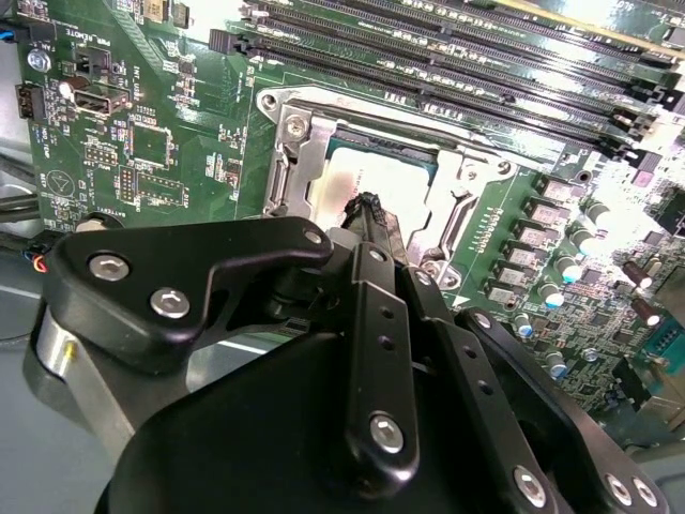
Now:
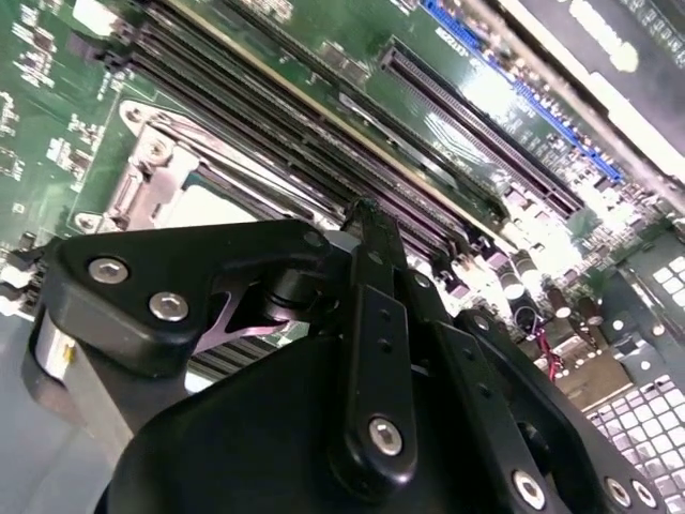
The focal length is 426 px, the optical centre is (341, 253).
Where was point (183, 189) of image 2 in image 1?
[327, 157]
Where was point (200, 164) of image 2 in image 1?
[337, 127]
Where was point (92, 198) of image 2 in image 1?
[249, 203]
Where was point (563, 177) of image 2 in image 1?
out of view
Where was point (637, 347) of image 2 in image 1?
out of view
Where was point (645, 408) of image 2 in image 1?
out of view
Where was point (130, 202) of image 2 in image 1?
[282, 191]
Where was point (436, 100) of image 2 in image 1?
out of view
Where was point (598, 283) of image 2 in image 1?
out of view
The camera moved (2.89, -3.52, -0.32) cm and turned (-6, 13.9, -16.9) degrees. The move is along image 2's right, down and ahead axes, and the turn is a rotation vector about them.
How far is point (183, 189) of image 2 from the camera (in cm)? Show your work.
Same point in image 1: (327, 157)
Lens distortion: small
With the camera's turn undone = (327, 157) rotated by (6, -13.9, 16.9) degrees = (258, 90)
Shift in y = 90 - 189 = -99 px
Pixels from centre = 90 - 253 = -163 px
Depth = (focal length · move down - pixels from centre · move ahead) / shift = (426 · (-3.52) - (-163) · (-0.32)) / (-99) = (-1499.52 - 52.16) / (-99) = -1551.68 / (-99) = 15.7 cm
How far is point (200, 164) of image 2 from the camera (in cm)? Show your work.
Same point in image 1: (337, 127)
Lens distortion: small
With the camera's turn undone = (337, 127) rotated by (6, -13.9, 16.9) degrees = (277, 63)
Shift in y = 63 - 164 = -101 px
Pixels from centre = 63 - 253 = -190 px
Depth = (focal length · move down - pixels from centre · move ahead) / shift = (426 · (-3.52) - (-190) · (-0.32)) / (-101) = (-1499.52 - 60.8) / (-101) = -1560.32 / (-101) = 15.4 cm
